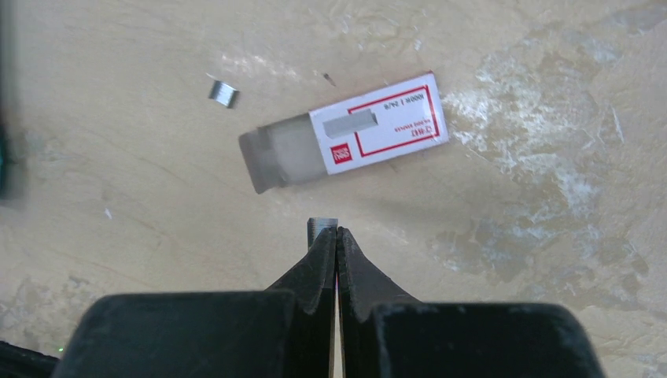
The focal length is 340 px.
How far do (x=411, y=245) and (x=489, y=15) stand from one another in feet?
0.435

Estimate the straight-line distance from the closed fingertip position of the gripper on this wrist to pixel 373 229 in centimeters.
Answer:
6.7

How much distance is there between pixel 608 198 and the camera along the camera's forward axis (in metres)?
0.188

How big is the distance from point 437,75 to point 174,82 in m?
0.154

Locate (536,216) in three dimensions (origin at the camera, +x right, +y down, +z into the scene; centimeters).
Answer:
(11.4, 1.3, 19.6)

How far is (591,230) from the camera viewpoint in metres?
0.194

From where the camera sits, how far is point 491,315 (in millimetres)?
32

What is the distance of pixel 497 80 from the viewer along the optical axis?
0.592ft

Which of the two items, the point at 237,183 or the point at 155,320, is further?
the point at 237,183

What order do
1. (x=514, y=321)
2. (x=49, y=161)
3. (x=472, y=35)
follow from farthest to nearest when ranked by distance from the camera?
(x=49, y=161), (x=472, y=35), (x=514, y=321)

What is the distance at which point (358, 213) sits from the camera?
21.0cm

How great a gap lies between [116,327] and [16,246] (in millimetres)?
315

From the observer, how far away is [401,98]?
0.175 meters

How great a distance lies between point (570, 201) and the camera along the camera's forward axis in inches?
7.54

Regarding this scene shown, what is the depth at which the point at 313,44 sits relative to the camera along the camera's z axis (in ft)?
0.617

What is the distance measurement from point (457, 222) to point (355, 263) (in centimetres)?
12.2

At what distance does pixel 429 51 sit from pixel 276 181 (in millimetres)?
114

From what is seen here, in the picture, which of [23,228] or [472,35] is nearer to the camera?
[472,35]

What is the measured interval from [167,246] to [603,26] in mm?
285

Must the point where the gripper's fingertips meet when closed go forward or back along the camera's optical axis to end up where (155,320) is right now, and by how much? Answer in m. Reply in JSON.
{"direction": "back", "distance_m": 0.117}

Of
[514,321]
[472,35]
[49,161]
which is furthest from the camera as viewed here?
[49,161]

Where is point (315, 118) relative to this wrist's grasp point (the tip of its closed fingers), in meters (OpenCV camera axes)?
(-0.011, -0.067, 0.036)

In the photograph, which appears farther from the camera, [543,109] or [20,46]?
[20,46]

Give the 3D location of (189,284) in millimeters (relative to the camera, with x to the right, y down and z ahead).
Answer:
(-107, 64, 241)

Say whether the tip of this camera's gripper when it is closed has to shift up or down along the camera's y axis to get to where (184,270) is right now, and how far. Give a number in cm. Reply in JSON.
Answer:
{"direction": "down", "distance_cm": 2.8}

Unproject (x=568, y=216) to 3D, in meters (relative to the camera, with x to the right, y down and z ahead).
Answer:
(0.131, 0.013, 0.194)

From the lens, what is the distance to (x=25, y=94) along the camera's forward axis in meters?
0.220
